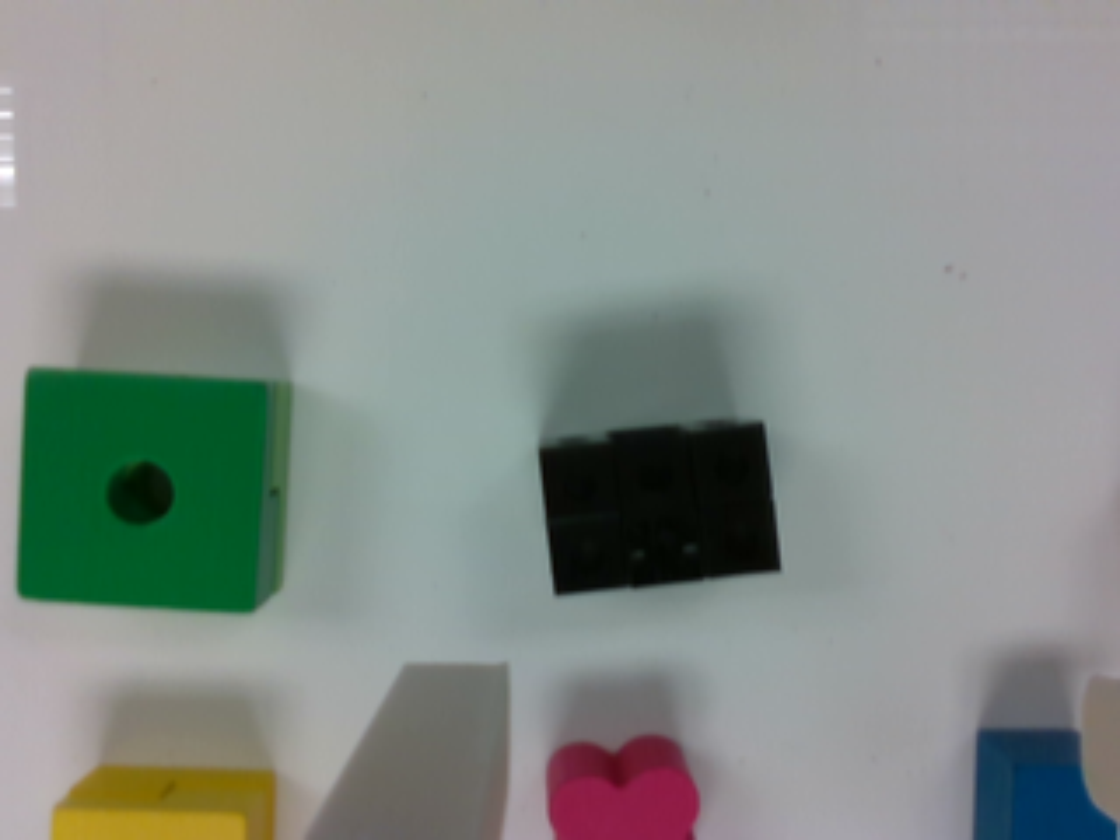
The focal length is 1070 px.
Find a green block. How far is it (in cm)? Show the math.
Pixel: (152, 474)
Edge pixels: (147, 603), (159, 376)
Size in the image = sqrt((159 - 147)**2 + (603 - 376)**2) = 227 px
Real size ~ 5.8 cm
Distance = focal length * real size / size in the image = 1070 * 5.8 / 227 = 27.3 cm
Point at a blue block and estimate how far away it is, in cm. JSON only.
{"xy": [1034, 796], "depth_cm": 28.3}
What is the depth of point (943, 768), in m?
0.310
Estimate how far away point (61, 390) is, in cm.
27.1
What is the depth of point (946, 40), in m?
0.300
